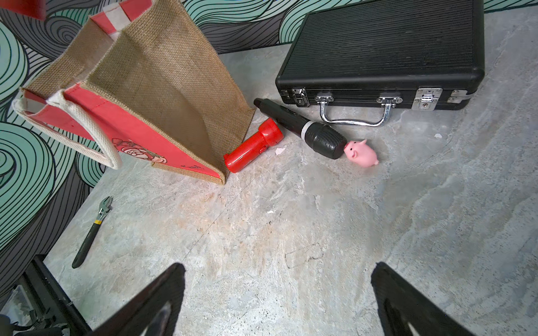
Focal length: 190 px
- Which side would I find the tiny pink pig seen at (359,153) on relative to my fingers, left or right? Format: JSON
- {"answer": "right"}
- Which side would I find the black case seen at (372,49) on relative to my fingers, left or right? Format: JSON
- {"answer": "right"}
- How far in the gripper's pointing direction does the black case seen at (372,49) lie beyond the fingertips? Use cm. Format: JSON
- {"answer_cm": 29.8}
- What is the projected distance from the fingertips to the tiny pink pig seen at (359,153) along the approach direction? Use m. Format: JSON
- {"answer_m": 0.192}
